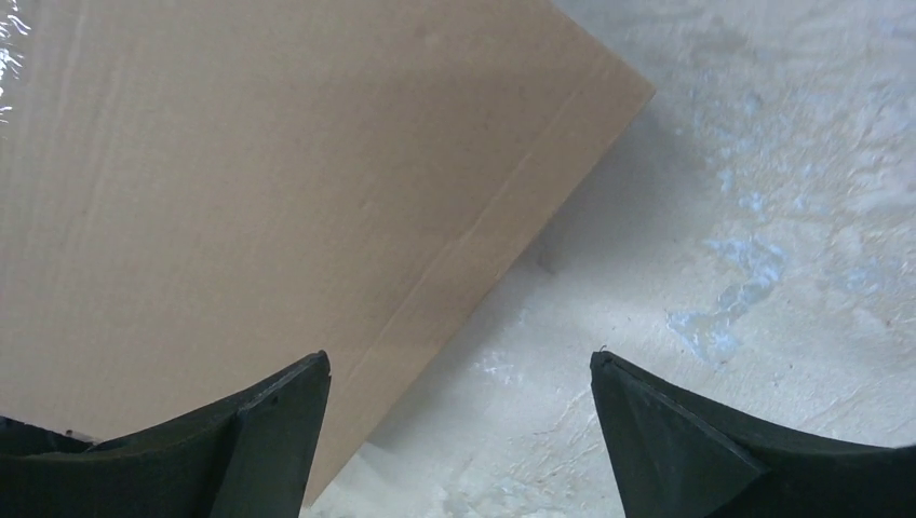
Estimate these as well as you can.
In the left-right direction, the box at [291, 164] is displaced from the claw by 6 centimetres left.
The along-axis distance from the fingertips to the box works out to 6 centimetres.
